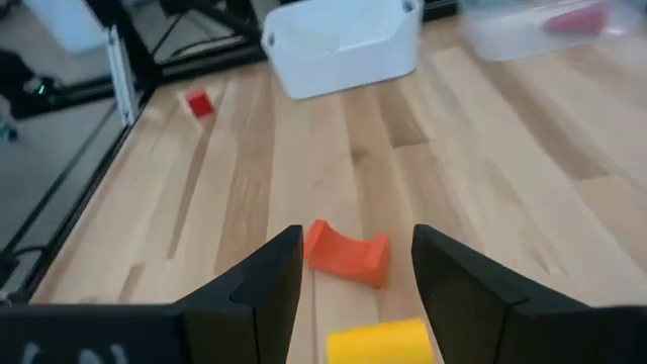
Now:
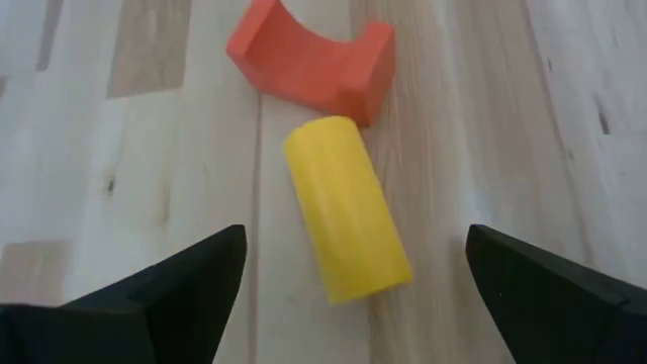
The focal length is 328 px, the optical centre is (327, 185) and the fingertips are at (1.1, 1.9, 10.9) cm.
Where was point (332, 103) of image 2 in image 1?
[358, 276]
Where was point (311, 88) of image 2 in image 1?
[346, 268]
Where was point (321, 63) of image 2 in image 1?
[351, 253]
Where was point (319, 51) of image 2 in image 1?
[351, 247]
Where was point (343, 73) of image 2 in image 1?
[364, 260]
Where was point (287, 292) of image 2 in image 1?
out of view
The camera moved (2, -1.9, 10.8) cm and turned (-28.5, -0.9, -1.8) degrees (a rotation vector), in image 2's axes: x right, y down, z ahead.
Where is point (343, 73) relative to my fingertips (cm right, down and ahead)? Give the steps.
Same point in image 1: (364, 260)
Lens distortion: small, but the shift is too small to rely on once the turn is undone
Depth ≈ 11.7 cm
Right of the camera = (x - centre x) * depth / focal length = (343 - 327) * 11.7 / 328 = 0.6 cm
Down from the camera = (y - centre y) * depth / focal length = (73 - 185) * 11.7 / 328 = -4.0 cm
From the fingertips = (right, down, depth) - fingertips = (0.6, -4.0, 11.7) - (1.1, 1.9, 10.9) = (-0.5, -5.9, 0.8) cm
Between the fingers? no
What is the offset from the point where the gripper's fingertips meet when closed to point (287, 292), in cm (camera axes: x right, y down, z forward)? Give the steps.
Same point in image 1: out of view, so can't triangulate
Depth ≈ 12.6 cm
Right of the camera = (x - centre x) * depth / focal length = (287 - 327) * 12.6 / 328 = -1.5 cm
Down from the camera = (y - centre y) * depth / focal length = (292 - 185) * 12.6 / 328 = 4.1 cm
From the fingertips = (right, down, depth) - fingertips = (-1.5, 4.1, 12.6) - (1.1, 1.9, 10.9) = (-2.6, 2.2, 1.7) cm
Between the fingers? no
